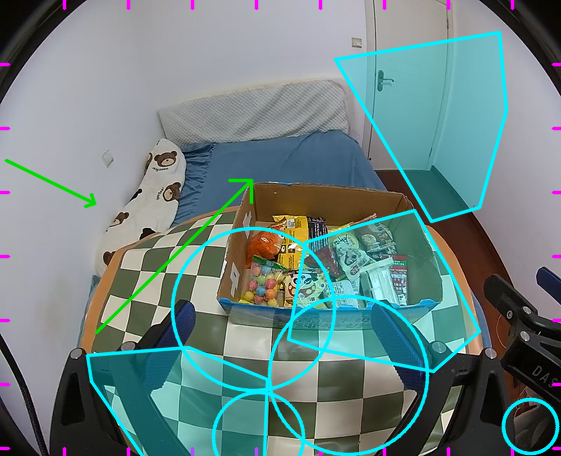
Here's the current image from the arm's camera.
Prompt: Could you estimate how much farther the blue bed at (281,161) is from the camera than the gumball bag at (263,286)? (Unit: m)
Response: 0.98 m

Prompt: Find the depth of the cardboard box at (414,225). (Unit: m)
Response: 0.41 m

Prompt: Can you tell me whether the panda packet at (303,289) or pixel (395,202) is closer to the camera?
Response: the panda packet at (303,289)

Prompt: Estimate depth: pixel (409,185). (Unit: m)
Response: 1.63 m

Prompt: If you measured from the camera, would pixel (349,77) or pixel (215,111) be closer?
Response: pixel (349,77)

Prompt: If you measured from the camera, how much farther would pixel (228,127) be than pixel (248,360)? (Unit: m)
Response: 1.22 m

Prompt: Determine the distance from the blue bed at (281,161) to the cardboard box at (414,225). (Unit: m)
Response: 1.07 m

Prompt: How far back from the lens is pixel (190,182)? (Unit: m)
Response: 1.38 m

